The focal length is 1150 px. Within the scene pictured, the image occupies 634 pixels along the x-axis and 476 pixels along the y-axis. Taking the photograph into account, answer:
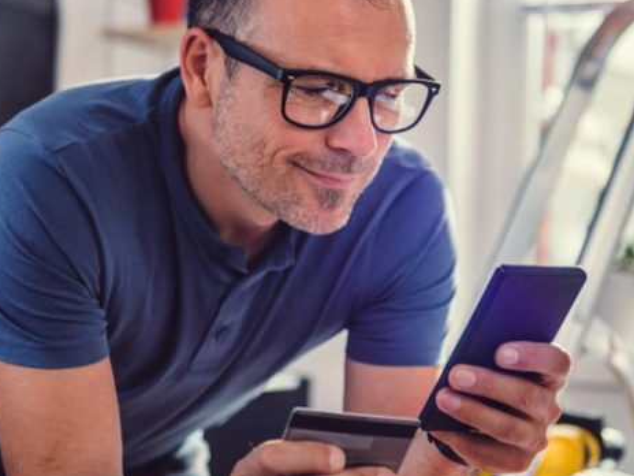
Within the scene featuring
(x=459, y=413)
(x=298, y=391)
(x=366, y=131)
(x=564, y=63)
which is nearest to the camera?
(x=459, y=413)

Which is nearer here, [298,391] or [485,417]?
[485,417]

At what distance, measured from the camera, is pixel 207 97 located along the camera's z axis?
1315mm

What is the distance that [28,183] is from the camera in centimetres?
119

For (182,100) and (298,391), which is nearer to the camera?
(182,100)

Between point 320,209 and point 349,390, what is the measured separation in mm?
373

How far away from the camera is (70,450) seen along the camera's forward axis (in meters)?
1.14

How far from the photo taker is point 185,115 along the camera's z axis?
1377mm

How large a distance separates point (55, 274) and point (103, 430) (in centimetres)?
16

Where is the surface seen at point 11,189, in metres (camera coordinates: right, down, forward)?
(-0.31, -0.05, 1.19)

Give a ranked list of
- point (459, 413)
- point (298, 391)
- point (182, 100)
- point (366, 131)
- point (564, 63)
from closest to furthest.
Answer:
point (459, 413) → point (366, 131) → point (182, 100) → point (298, 391) → point (564, 63)

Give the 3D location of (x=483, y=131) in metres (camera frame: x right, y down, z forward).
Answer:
(0.40, -0.26, 2.79)

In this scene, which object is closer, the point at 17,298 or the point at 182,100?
the point at 17,298

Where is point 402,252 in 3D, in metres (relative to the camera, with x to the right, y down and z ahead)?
(0.11, 0.02, 1.43)

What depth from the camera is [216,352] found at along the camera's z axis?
1.37m

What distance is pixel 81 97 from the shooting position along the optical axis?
134 cm

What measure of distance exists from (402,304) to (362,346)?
0.08m

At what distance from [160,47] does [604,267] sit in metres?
1.91

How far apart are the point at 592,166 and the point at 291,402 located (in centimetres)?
101

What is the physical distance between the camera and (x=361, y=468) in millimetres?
948

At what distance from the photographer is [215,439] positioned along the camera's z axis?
2.19 metres

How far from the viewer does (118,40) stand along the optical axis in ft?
9.61

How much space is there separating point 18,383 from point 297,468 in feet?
1.25
